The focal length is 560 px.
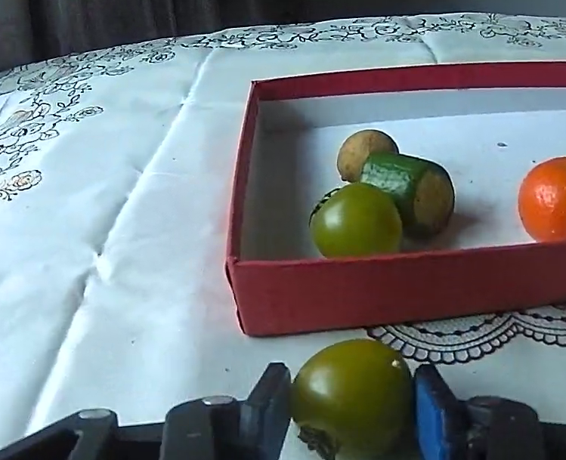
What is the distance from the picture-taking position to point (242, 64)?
0.472 metres

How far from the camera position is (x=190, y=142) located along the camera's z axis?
0.353m

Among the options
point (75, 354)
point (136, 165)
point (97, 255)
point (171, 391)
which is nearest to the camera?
point (171, 391)

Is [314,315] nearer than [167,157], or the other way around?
[314,315]

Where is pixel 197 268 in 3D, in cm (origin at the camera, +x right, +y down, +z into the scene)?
(-3.7, 1.6, 24.1)

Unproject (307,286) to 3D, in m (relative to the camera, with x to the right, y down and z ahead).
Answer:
(0.008, 0.019, 0.187)

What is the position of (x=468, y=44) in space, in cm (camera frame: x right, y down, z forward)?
(16.7, -17.3, 48.0)

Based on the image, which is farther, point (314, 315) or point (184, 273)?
point (184, 273)

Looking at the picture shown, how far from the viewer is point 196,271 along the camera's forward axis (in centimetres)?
23.9

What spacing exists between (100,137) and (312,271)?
0.840 ft

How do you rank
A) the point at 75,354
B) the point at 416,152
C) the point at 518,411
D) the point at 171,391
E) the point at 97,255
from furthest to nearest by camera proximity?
the point at 416,152, the point at 97,255, the point at 75,354, the point at 171,391, the point at 518,411

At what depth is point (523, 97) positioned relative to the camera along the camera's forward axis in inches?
13.22

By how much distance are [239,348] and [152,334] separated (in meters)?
0.036

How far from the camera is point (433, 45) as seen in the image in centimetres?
48.5

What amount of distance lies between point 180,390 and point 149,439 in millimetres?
88

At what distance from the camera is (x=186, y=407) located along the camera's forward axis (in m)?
0.100

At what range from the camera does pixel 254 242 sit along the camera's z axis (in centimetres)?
24.4

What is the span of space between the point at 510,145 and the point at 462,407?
0.777ft

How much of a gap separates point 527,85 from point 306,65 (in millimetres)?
190

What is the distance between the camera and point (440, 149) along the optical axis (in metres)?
0.306

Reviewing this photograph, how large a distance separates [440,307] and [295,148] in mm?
159

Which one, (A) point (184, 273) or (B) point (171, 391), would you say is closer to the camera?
(B) point (171, 391)

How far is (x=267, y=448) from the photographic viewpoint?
0.104 meters
